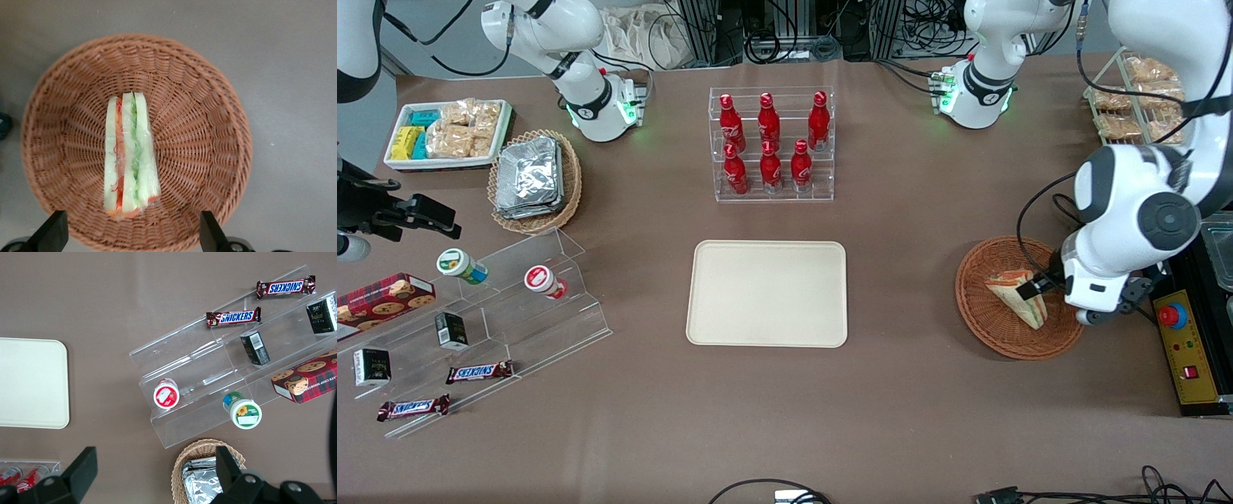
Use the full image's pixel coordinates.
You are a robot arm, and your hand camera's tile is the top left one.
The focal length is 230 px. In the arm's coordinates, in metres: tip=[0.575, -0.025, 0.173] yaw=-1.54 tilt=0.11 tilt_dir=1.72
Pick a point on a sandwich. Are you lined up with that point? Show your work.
Sandwich: pixel (129, 157)
Spot straight below the gripper: (147, 182)
Gap right in the picture ≈ -0.020 m
Gap up in the picture ≈ 0.023 m
Picture right, in the arm's axes = (cos(yaw), sin(yaw)) = (cos(-1.54), sin(-1.54)) = (0.031, -1.000)
Picture up, in the arm's axes = (-sin(yaw), cos(yaw)) = (1.000, 0.031)
Move = gap right × picture right + gap up × picture up = -0.020 × (0.031, -1.000) + 0.023 × (1.000, 0.031) = (0.022, 0.021) m
Goal = tip + move = (0.575, -0.025) + (0.022, 0.021) = (0.597, -0.004) m
Distance to move = √(0.022² + 0.021²) = 0.030 m
Lined up (within 0.02 m)? 0.030 ≥ 0.02, so no
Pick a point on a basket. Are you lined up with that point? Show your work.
Basket: pixel (209, 139)
Spot straight below the gripper: (147, 182)
Gap right in the picture ≈ 0.074 m
Gap up in the picture ≈ 0.028 m
Picture right, in the arm's axes = (cos(yaw), sin(yaw)) = (cos(-1.54), sin(-1.54)) = (0.031, -1.000)
Picture up, in the arm's axes = (-sin(yaw), cos(yaw)) = (1.000, 0.031)
Move = gap right × picture right + gap up × picture up = 0.074 × (0.031, -1.000) + 0.028 × (1.000, 0.031) = (0.030, -0.073) m
Goal = tip + move = (0.575, -0.025) + (0.030, -0.073) = (0.605, -0.098) m
Distance to move = √(0.030² + (-0.073)²) = 0.079 m
Lined up (within 0.02 m)? 0.079 ≥ 0.02, so no
